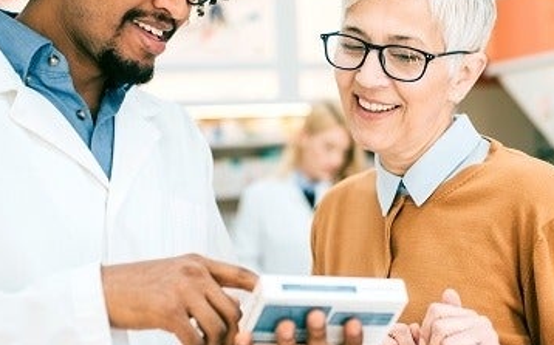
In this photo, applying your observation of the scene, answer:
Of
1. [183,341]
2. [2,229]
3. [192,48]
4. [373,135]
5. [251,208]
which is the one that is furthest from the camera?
[192,48]

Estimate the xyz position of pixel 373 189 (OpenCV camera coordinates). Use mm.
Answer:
(182, 32, 1536)

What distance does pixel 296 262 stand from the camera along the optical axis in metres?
4.21

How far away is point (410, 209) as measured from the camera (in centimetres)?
142

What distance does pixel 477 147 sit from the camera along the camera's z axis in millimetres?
1435

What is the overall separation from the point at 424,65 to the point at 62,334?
72 centimetres

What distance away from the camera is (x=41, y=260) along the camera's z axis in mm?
1213

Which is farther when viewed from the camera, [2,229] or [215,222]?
[215,222]

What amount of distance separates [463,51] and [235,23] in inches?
187

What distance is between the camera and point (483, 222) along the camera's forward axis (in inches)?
51.9

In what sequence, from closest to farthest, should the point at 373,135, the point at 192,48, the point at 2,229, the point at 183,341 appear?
1. the point at 183,341
2. the point at 2,229
3. the point at 373,135
4. the point at 192,48

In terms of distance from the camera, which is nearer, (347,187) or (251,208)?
(347,187)

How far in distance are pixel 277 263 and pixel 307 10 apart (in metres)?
2.62

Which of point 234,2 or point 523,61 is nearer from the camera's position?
point 523,61

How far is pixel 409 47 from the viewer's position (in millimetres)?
1371

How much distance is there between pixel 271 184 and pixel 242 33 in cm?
205

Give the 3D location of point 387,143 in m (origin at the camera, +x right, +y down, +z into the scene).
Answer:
(0.19, -0.05, 1.41)

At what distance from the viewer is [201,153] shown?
5.11 feet

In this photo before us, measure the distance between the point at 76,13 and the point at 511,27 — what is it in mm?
3844

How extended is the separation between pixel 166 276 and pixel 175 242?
0.38m

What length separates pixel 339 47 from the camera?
1449 mm

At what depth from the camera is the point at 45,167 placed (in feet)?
4.17

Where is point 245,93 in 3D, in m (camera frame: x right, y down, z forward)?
(-0.23, -0.58, 6.12)
